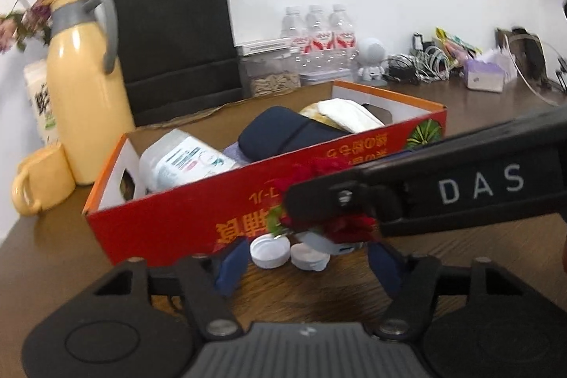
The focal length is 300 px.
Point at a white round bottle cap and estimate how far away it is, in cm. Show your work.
Pixel: (306, 259)
Opposite edges: (290, 251), (325, 266)
Apparent span = sqrt((325 - 290)**2 + (266 - 251)**2) = 38 px
Actual span ~ 2.8 cm
Depth = focal length * actual span / apparent span = 300 * 2.8 / 38 = 22.1 cm
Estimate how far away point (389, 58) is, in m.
0.774
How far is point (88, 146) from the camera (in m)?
0.358
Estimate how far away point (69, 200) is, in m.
0.337
